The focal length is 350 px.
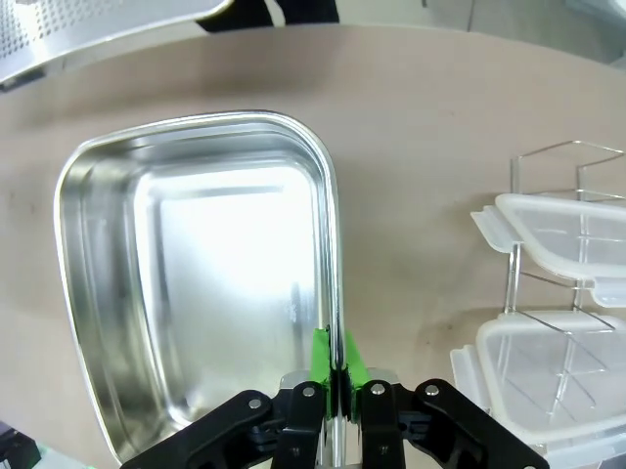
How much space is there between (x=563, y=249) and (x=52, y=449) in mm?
800

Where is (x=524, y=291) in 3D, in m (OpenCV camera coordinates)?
(0.213, 0.048, 0.310)

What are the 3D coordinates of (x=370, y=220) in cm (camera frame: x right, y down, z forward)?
(5.3, -2.2, 32.5)

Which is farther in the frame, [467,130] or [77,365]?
[77,365]

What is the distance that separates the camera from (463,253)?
1.039 ft

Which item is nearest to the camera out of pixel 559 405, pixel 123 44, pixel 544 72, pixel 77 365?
pixel 544 72

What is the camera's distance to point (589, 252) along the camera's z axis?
11.66 inches

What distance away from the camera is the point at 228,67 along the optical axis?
329 millimetres

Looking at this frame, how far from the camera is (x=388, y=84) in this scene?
0.312 meters

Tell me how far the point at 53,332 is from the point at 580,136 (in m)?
0.692

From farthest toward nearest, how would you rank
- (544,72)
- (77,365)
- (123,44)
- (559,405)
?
(77,365) > (123,44) > (559,405) > (544,72)

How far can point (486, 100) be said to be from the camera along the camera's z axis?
11.85 inches

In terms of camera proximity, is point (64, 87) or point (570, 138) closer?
point (570, 138)

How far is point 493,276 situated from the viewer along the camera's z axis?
1.030 ft

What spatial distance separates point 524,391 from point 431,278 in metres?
0.176

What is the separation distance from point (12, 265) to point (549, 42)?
1710 mm

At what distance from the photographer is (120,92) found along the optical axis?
34.5 centimetres

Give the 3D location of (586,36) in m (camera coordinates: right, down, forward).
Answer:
(1.189, -0.902, 1.007)

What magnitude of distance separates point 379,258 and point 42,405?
1.828ft

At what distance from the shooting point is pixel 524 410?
1.044 feet

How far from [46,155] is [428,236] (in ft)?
1.563

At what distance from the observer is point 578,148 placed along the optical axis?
29.0 centimetres

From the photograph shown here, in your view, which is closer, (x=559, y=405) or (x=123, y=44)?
(x=559, y=405)
